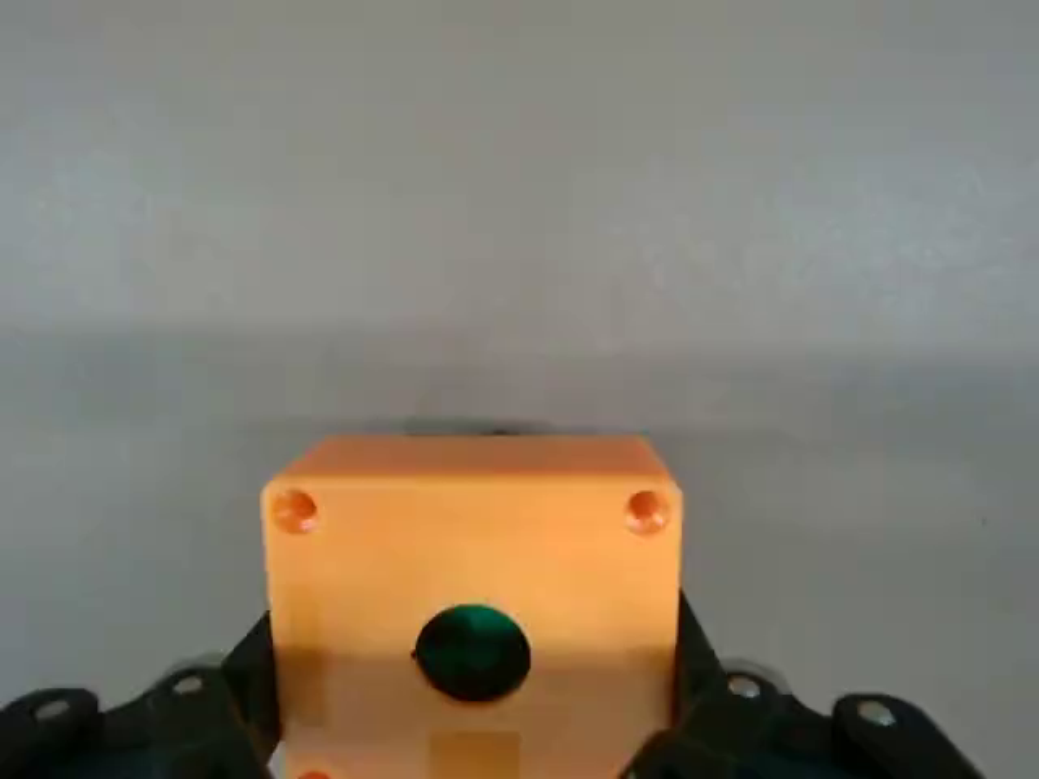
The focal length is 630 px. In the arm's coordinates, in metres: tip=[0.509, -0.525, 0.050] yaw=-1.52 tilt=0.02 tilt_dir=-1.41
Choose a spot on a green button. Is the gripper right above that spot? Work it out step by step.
Green button: pixel (474, 651)
Where the gripper would land: (489, 602)
Error right in the image ≈ -0.002 m
Error up in the image ≈ 0.006 m (measured in the arm's xy plane; from this camera angle, the point appears below the landing spot)
Image right, in the arm's axes = (cos(yaw), sin(yaw)) = (cos(-1.52), sin(-1.52)) = (0.051, -0.999)
Image up, in the arm's axes = (-sin(yaw), cos(yaw)) = (0.999, 0.051)
Move = error right × image right + error up × image up = -0.002 × (0.051, -0.999) + 0.006 × (0.999, 0.051) = (0.006, 0.002) m
Target = tip + move = (0.509, -0.525) + (0.006, 0.002) = (0.515, -0.523) m
Distance to move = √(0.006² + 0.002²) = 0.006 m
Lined up (within 0.02 m)? 0.006 < 0.02, so yes
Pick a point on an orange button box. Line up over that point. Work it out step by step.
Orange button box: pixel (471, 568)
Where the gripper would land: (489, 602)
Error right in the image ≈ -0.002 m
Error up in the image ≈ 0.023 m
Image right, in the arm's axes = (cos(yaw), sin(yaw)) = (cos(-1.52), sin(-1.52)) = (0.051, -0.999)
Image up, in the arm's axes = (-sin(yaw), cos(yaw)) = (0.999, 0.051)
Move = error right × image right + error up × image up = -0.002 × (0.051, -0.999) + 0.023 × (0.999, 0.051) = (0.023, 0.003) m
Target = tip + move = (0.509, -0.525) + (0.023, 0.003) = (0.532, -0.522) m
Distance to move = √(0.023² + 0.003²) = 0.023 m
Lined up before moving (within 0.02 m)? 0.023 ≥ 0.02, so no
